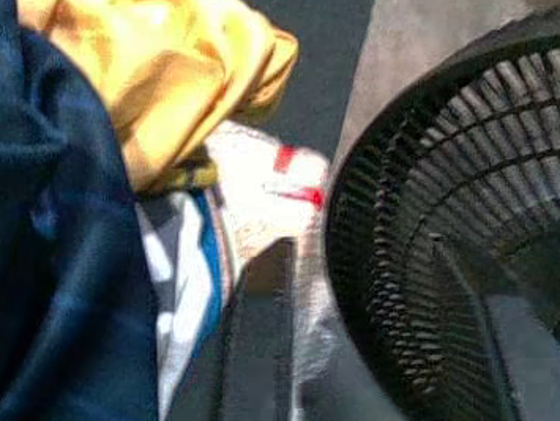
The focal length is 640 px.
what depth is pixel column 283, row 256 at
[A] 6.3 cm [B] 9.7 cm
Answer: [B] 9.7 cm
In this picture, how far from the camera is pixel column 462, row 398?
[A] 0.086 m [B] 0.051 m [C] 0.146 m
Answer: [A] 0.086 m
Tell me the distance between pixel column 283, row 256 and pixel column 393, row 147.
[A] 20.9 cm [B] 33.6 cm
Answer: [A] 20.9 cm
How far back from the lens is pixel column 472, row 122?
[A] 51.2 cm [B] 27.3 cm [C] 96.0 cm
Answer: [B] 27.3 cm
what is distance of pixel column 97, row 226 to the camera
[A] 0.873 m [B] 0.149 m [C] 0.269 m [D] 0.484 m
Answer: [B] 0.149 m
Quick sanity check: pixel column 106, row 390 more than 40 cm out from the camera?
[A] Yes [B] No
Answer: [B] No
